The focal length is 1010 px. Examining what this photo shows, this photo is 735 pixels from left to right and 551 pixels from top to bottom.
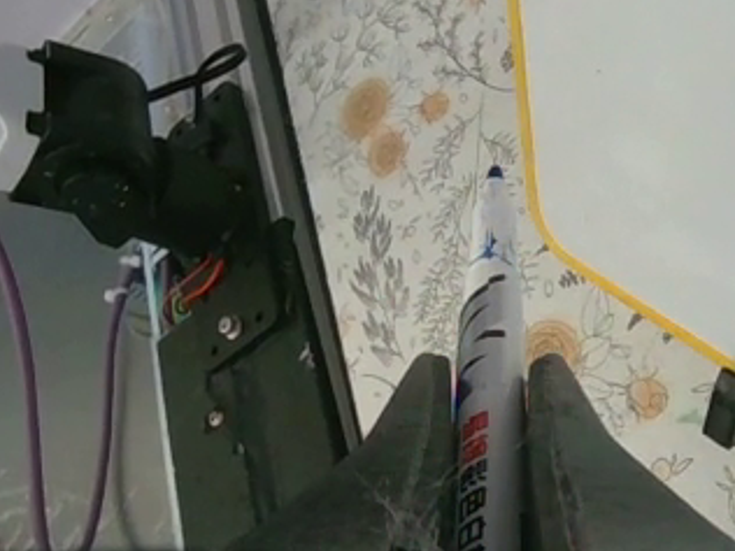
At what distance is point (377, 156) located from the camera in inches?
23.07

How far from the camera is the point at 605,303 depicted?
45.2 cm

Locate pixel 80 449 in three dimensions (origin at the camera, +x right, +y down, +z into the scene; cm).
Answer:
(-18.7, 11.5, 69.7)

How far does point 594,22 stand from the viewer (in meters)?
0.357

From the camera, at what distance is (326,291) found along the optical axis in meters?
0.584

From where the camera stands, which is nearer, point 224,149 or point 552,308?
point 552,308

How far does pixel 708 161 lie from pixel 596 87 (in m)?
0.055

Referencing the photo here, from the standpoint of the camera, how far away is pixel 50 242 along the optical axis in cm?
81.1

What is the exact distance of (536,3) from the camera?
0.379m

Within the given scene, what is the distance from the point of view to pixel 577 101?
0.388m

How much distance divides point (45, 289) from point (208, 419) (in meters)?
0.246

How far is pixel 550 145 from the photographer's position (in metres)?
0.420

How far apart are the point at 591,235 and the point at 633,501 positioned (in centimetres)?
34.8

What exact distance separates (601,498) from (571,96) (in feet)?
1.055

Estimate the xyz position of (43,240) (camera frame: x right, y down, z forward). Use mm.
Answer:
(-248, -28, 819)

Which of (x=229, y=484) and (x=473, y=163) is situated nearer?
(x=473, y=163)

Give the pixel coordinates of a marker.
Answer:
(489,287)

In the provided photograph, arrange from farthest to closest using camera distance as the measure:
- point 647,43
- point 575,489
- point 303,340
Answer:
point 303,340
point 647,43
point 575,489
